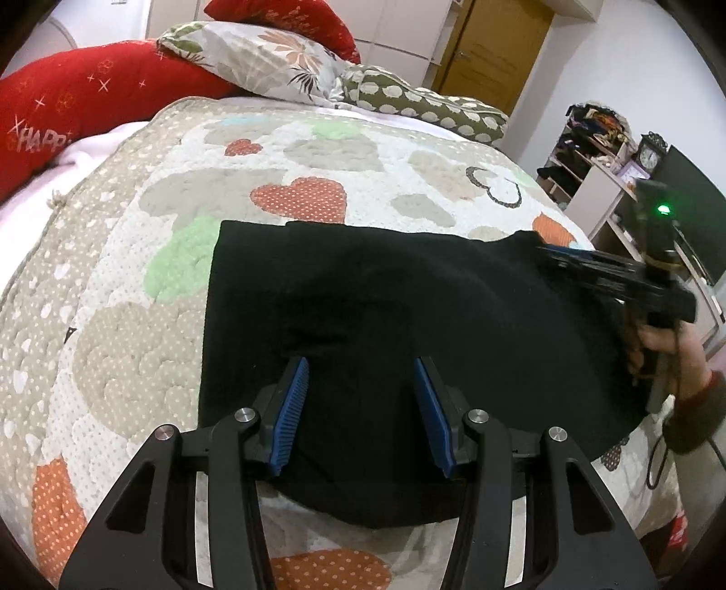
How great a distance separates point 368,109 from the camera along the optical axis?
51.1cm

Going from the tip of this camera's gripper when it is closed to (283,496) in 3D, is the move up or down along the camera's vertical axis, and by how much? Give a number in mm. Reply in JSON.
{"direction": "down", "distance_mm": 53}

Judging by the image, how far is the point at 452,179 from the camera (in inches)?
14.00

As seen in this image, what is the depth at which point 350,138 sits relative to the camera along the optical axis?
34.3cm

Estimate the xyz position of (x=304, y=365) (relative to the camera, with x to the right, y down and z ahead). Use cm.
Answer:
(-2.3, 2.8, 11.2)

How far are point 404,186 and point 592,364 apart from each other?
0.881 ft

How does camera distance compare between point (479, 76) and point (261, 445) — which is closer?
point (261, 445)

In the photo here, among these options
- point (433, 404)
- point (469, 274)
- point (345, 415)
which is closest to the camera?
point (433, 404)

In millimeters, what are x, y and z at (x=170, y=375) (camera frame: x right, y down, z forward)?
(-99, 41, 118)

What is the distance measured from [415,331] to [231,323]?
93 mm

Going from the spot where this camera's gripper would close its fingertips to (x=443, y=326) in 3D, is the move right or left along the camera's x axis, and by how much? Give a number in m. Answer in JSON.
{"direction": "right", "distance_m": 0.047}

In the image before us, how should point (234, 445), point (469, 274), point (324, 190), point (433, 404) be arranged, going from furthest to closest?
point (324, 190)
point (469, 274)
point (433, 404)
point (234, 445)

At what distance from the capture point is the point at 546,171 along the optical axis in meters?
1.73

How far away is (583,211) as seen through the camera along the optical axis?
4.008 feet

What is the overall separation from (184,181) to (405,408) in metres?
0.27

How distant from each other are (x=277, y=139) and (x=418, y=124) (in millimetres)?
361

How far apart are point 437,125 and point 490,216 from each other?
38.2 cm

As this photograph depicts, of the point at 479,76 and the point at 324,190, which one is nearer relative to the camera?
the point at 324,190

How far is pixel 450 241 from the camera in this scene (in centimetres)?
19.9

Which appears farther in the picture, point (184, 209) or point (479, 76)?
point (479, 76)

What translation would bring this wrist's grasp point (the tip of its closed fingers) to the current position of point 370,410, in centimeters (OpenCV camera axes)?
(0.5, 1.6, -1.3)

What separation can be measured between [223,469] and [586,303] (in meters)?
0.30

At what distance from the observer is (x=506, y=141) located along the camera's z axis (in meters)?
2.51

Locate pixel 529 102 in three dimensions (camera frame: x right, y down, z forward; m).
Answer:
(1.805, -2.064, 2.010)

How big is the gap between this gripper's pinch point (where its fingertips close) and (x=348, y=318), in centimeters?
2.6

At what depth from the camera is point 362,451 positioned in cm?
10.7

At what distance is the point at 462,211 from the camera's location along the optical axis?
0.30 metres
